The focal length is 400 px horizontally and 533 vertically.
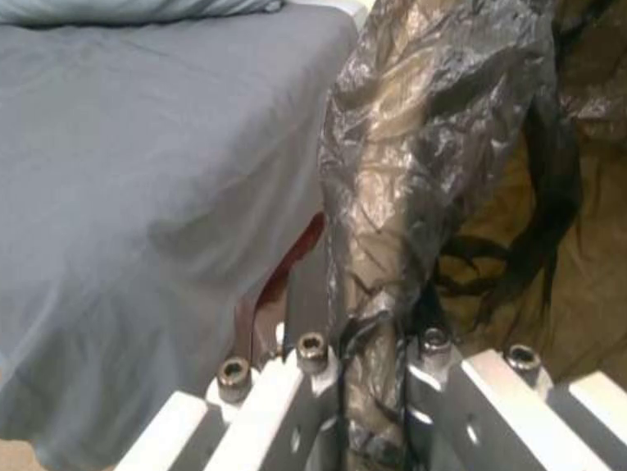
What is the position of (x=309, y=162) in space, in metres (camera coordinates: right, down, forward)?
(-0.008, -0.088, 0.647)

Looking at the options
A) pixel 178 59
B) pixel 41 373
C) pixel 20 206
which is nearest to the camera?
pixel 41 373

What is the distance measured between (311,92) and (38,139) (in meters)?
0.366

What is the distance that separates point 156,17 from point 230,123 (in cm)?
41.0

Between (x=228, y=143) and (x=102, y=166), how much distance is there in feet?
0.440

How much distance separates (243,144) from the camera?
482 mm

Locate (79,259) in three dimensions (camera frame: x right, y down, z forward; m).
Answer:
(-0.194, 0.015, 0.329)

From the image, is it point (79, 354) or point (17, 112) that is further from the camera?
point (17, 112)

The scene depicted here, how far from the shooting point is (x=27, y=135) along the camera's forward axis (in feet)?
1.549

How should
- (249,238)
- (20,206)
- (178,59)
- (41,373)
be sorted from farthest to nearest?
(178,59), (249,238), (20,206), (41,373)

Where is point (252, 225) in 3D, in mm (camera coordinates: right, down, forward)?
(-79, -9, 505)

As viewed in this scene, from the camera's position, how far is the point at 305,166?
633mm

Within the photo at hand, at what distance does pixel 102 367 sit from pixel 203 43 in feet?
1.593

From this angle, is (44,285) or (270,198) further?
(270,198)

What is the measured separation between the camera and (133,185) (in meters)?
0.393

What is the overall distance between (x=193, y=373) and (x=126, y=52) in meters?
0.462

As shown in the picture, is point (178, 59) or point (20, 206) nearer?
point (20, 206)

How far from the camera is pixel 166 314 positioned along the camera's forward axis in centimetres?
37.6

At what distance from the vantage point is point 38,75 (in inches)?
23.70

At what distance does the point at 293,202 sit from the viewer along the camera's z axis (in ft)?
2.004

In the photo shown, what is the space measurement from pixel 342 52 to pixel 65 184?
0.503 metres

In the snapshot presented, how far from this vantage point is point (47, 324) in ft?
0.999

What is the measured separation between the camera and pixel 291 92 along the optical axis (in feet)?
1.907
